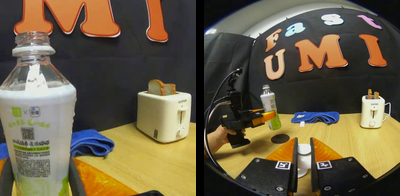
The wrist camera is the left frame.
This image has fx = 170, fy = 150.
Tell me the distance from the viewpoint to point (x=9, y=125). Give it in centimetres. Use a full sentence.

Point (x=9, y=125) appears at a camera distance of 9.2 centimetres.

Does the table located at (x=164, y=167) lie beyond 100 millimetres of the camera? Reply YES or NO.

YES

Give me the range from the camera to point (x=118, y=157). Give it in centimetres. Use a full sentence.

The camera sees point (x=118, y=157) at a depth of 41.4 centimetres.

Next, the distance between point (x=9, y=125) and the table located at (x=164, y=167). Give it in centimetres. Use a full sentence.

The table located at (x=164, y=167) lies at a distance from point (x=9, y=125) of about 37.0 centimetres.

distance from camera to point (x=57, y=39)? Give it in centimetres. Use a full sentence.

The z-distance from the camera to point (x=57, y=39) is 43.3 centimetres.

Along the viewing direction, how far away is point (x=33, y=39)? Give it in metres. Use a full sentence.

The camera is separated from point (x=33, y=39) by 0.096 metres.

